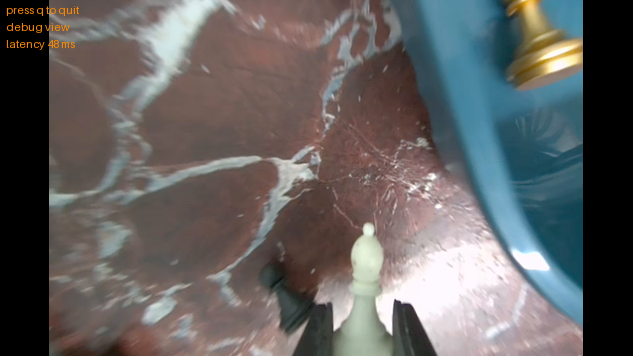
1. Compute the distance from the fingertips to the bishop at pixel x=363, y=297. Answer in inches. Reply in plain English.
0.3 inches in a straight line.
